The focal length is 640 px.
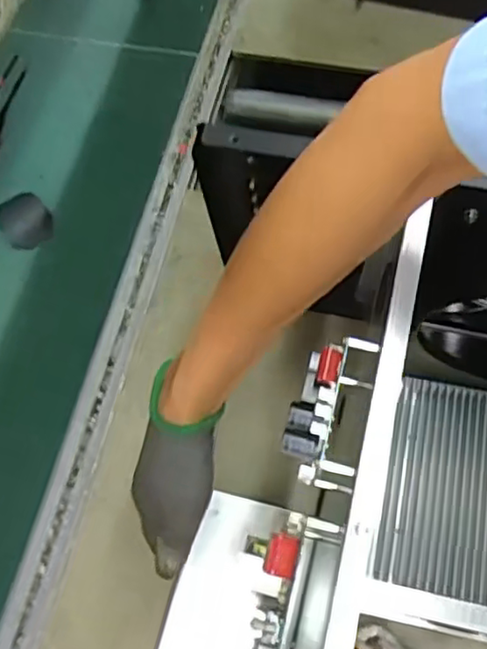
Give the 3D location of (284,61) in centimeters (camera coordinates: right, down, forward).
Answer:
(5.5, -35.9, 84.0)

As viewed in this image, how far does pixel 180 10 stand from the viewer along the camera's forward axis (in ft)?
2.903

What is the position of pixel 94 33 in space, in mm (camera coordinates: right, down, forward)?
(-309, -601, 1288)

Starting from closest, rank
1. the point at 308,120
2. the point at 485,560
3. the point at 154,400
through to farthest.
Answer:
the point at 154,400 → the point at 485,560 → the point at 308,120

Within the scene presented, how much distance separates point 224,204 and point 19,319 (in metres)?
0.300

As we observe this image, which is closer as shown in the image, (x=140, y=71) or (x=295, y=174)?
(x=295, y=174)

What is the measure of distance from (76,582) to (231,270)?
0.398m

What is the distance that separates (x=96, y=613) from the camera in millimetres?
622

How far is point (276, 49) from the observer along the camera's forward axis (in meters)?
0.846

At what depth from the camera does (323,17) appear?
888mm

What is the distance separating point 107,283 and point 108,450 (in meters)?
0.201

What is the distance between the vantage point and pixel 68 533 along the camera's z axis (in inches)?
25.99

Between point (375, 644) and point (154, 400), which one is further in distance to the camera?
point (375, 644)

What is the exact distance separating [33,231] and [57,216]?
33mm

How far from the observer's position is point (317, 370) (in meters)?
0.418

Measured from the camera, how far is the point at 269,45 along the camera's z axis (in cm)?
84.7

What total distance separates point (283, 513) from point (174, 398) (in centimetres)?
19.9

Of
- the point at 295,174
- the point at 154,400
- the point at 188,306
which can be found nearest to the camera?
the point at 295,174

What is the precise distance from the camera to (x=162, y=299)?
0.733 metres

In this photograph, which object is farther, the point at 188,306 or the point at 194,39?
the point at 194,39

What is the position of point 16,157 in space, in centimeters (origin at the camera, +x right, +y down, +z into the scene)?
(-29.1, -21.6, 82.2)

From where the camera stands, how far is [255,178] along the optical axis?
492mm

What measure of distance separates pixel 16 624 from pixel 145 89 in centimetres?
64.8
